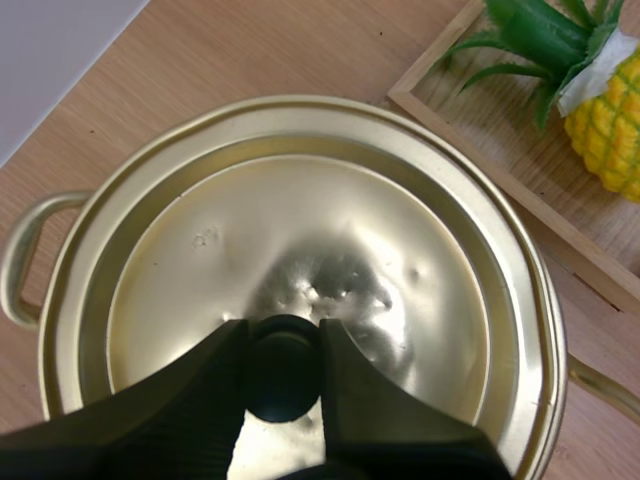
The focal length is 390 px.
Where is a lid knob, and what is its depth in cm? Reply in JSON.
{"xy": [284, 378], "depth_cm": 11.2}
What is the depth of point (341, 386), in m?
0.079
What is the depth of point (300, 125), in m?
0.135
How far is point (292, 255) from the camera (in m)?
0.140
